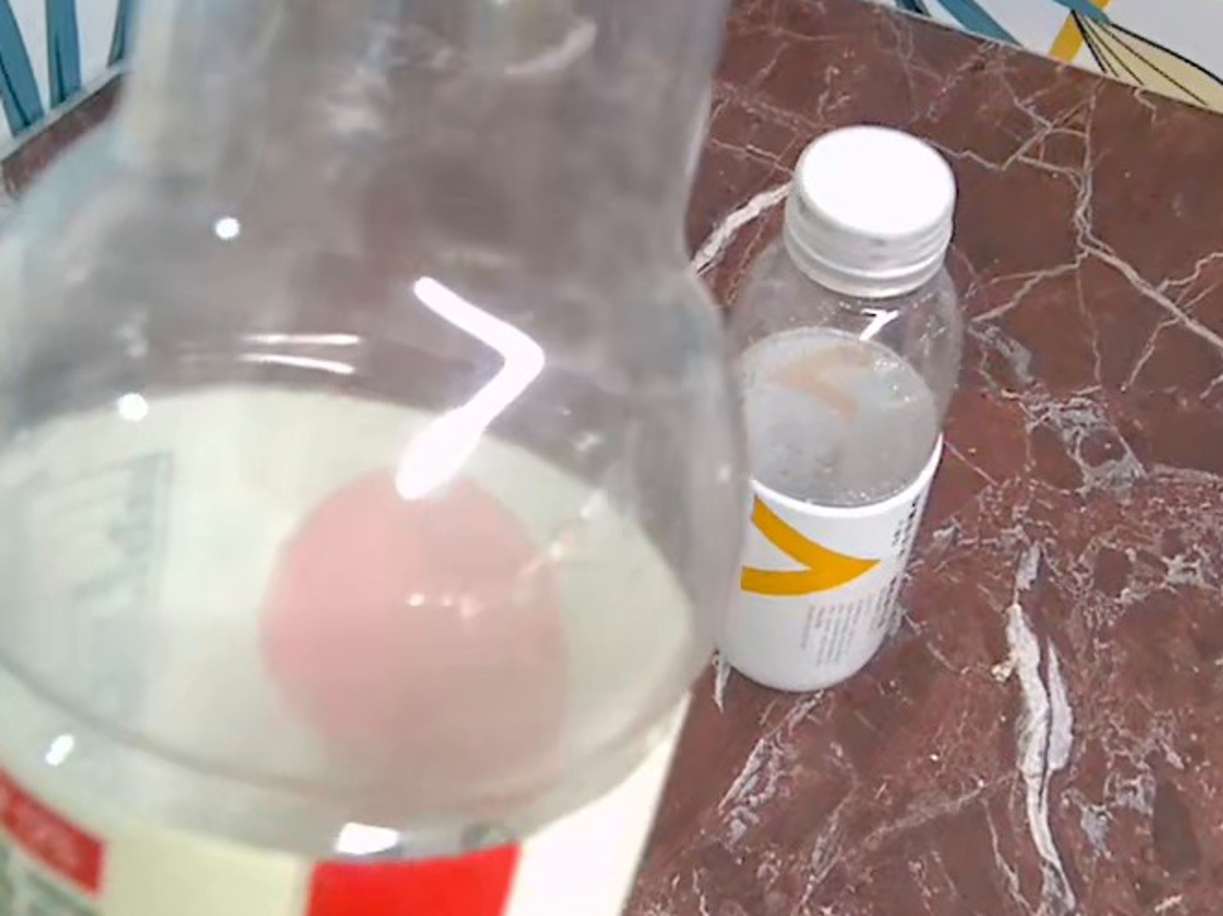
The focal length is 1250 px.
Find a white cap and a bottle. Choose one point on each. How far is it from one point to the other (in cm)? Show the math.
White cap: at (874, 187), depth ≈ 30.6 cm
Bottle: at (850, 325), depth ≈ 31.8 cm
Offset in the image plane ≈ 3.1 cm
Depth offset = 31.8 − 30.6 = 1.2 cm
Distance = √(offset in the image plane² + depth offset²) = √(3.1² + 1.2²) = 3.3 cm
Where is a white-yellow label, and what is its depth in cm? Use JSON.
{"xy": [826, 556], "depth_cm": 36.5}
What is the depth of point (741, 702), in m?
0.427
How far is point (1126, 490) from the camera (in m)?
0.489
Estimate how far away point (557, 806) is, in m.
0.083
